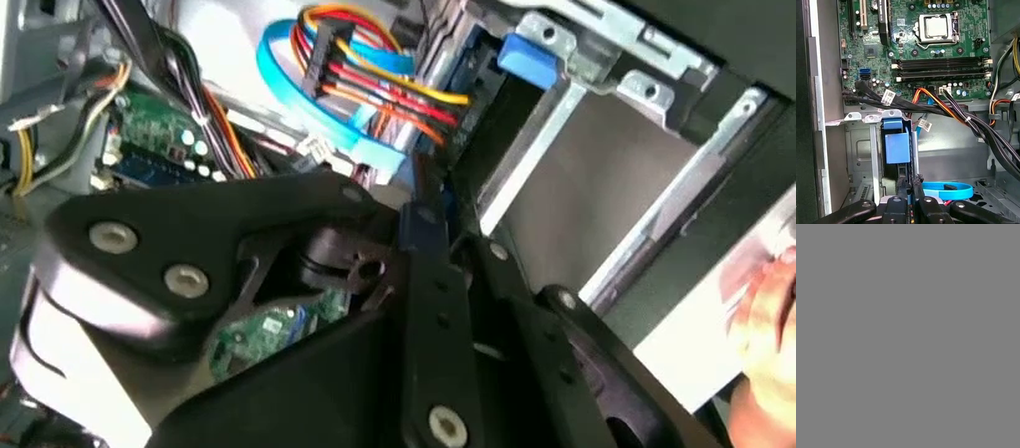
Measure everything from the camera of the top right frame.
Input: I wonder if the disk at (897, 145) is further away from the camera than point (862, 182). (Y/N)
Output: N
Input: depth from camera for point (1009, 41)
Output: about 320 mm
Input: quick check: point (907, 16) or point (996, 205) closer to cam?
Output: point (996, 205)
Input: How far do you reckon the disk at (897, 145) is from point (907, 165)?
Output: about 23 mm
